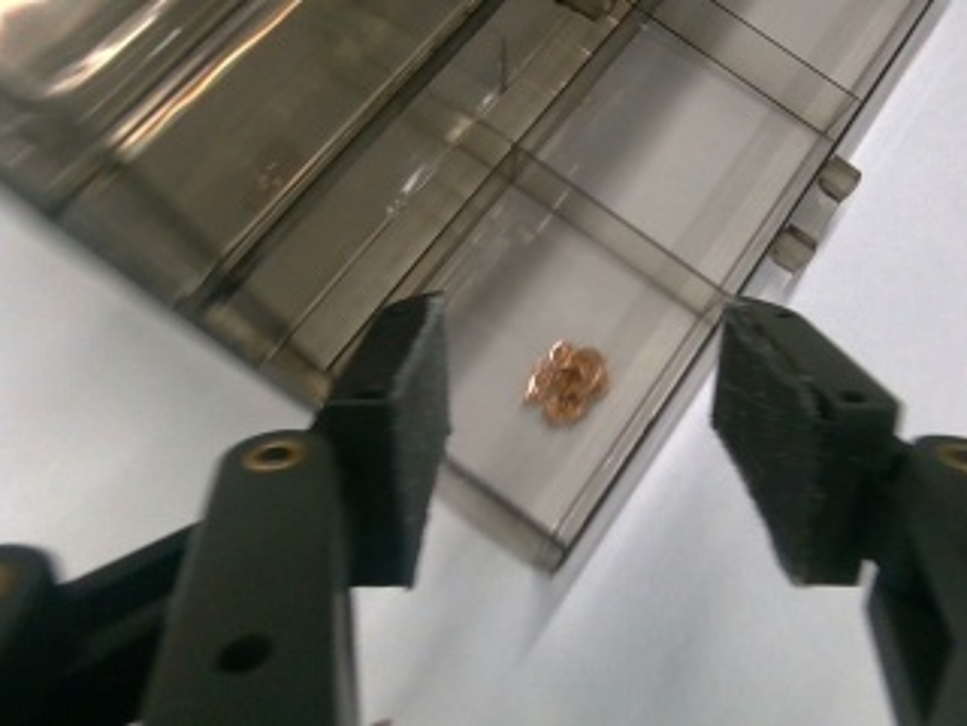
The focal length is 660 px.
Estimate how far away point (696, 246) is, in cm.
18.4
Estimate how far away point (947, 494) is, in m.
0.066
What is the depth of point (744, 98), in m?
0.198
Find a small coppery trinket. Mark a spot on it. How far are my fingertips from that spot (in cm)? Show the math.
Where the fingertips would meet: pixel (569, 334), depth ≈ 10.8 cm
Small coppery trinket: pixel (569, 379), depth ≈ 17.0 cm
Ahead = object depth − fingertip depth = 17.0 − 10.8 = 6.2 cm
Right of the fingertips ≈ 0.3 cm
Down from the fingertips ≈ 0.9 cm
Straight-line distance = √(ahead² + right² + down²) = √(6.2² + 0.3² + 0.9²) = 6.3 cm
